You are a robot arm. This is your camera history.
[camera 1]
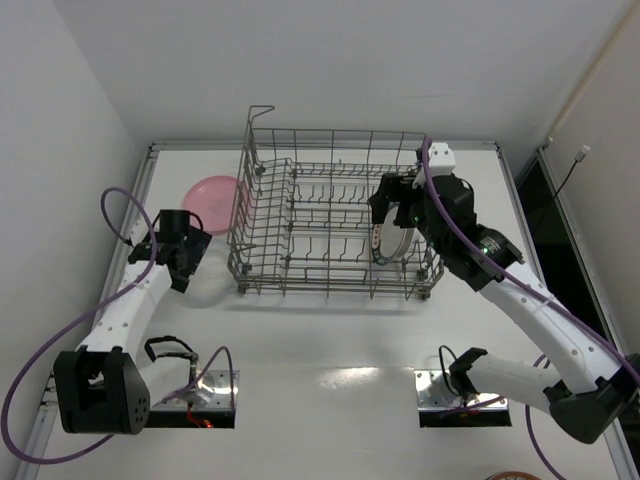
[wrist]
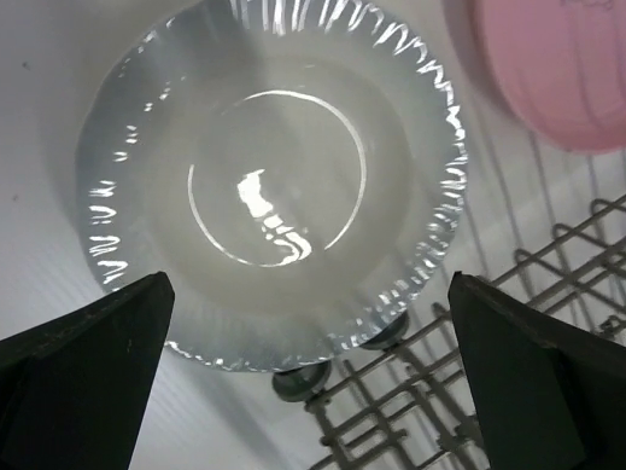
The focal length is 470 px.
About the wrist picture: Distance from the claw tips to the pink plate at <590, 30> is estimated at 24.5 centimetres.
